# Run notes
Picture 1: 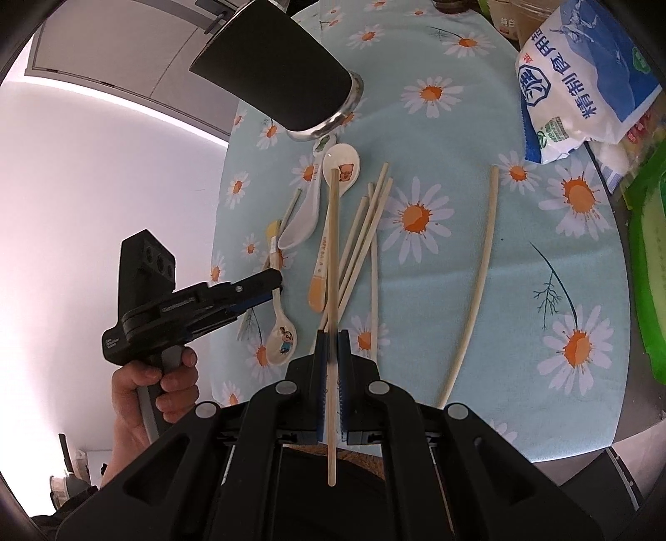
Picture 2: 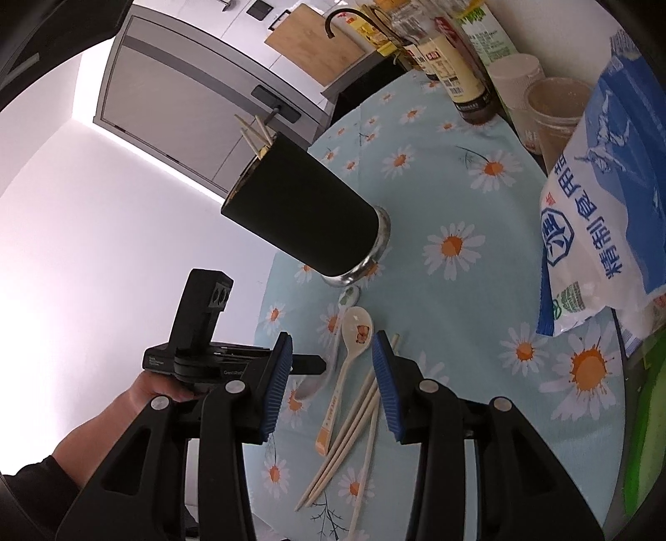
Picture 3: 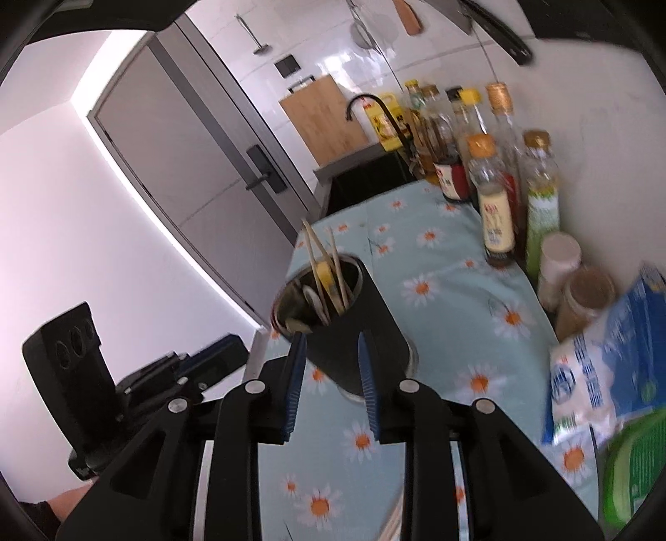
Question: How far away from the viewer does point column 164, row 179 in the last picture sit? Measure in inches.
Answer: about 46.2 in

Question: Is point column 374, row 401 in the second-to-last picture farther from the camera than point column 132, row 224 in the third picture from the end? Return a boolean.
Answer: false

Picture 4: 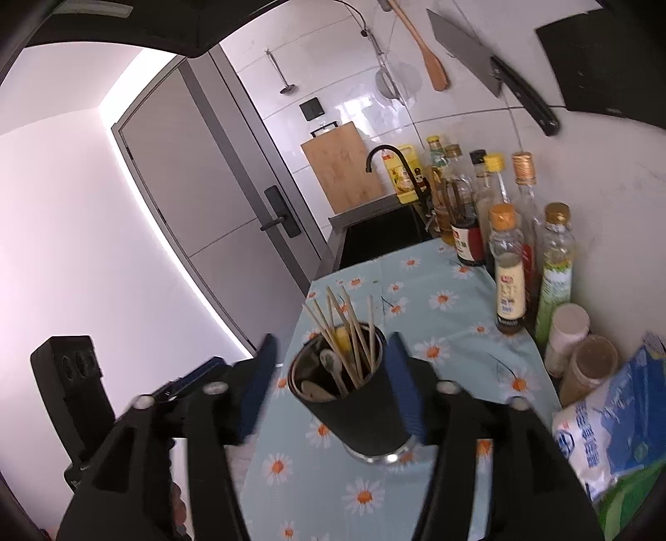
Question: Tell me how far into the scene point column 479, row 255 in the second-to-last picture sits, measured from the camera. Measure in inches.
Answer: about 14.5 in

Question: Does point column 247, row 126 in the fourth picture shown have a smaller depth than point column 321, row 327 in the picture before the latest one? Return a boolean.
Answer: false

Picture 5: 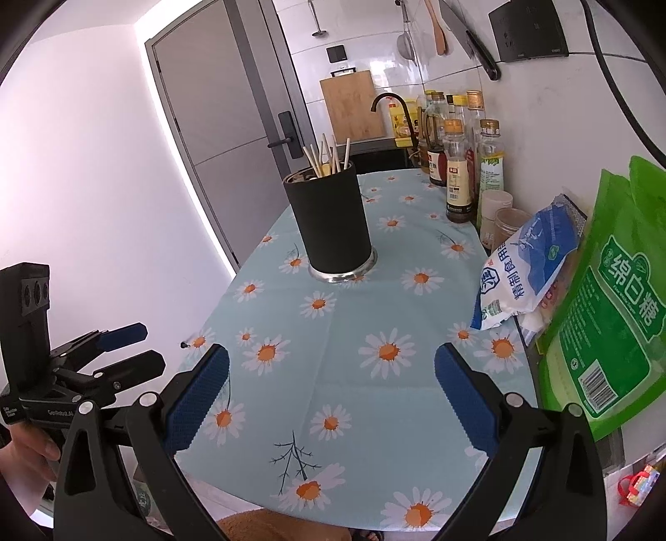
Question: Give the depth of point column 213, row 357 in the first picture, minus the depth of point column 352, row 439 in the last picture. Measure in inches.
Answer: 5.0 in

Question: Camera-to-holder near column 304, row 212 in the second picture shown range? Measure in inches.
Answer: about 9.4 in

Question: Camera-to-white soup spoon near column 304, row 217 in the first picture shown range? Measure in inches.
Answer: about 10.1 in

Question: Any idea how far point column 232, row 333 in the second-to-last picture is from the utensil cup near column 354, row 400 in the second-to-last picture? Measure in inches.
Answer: about 67.8 in

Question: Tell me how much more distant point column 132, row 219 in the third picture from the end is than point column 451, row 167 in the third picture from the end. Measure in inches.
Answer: about 29.4 in

